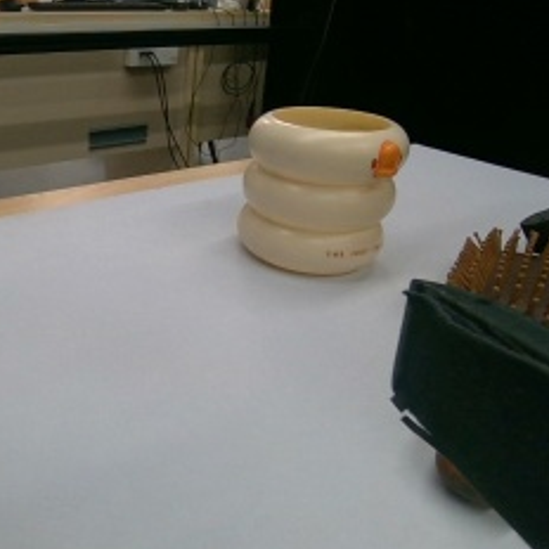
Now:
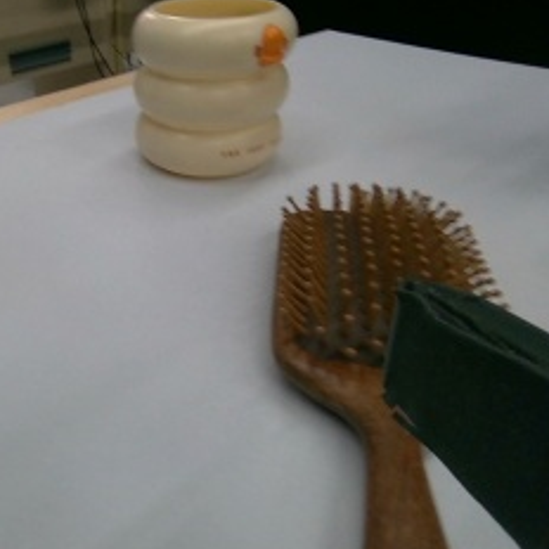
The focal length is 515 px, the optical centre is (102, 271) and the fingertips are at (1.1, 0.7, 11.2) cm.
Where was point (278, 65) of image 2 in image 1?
[388, 178]
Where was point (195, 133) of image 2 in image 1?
[299, 230]
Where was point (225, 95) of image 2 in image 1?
[335, 200]
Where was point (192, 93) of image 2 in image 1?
[302, 194]
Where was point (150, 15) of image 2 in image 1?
[267, 120]
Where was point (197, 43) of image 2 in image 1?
[314, 150]
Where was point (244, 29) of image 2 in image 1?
[361, 142]
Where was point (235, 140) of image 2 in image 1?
[337, 242]
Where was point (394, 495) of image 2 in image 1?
out of view
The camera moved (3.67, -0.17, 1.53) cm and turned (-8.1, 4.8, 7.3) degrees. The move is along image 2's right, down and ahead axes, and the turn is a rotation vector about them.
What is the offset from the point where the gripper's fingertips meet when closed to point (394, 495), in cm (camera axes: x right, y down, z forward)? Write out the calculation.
Match in image 1: out of view, so can't triangulate
Depth by eye ≈ 14.6 cm
Right of the camera ≈ 8.4 cm
Down from the camera ≈ 6.5 cm
Offset = (right, down, depth) − fingertips = (8.4, 6.5, 14.6) − (1.1, 0.7, 11.2) = (7.3, 5.8, 3.4) cm
Between the fingers? no
